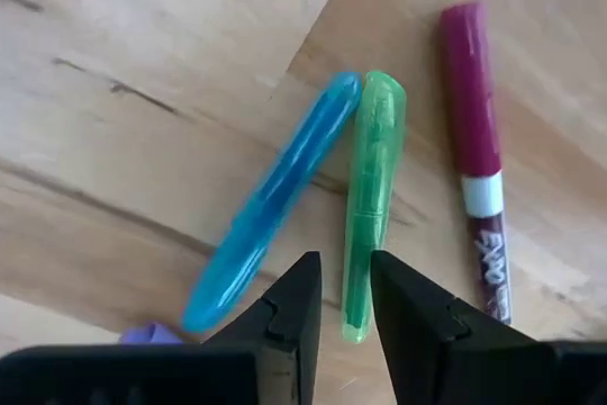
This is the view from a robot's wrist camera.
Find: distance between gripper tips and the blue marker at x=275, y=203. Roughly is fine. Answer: Approx. 29 millimetres
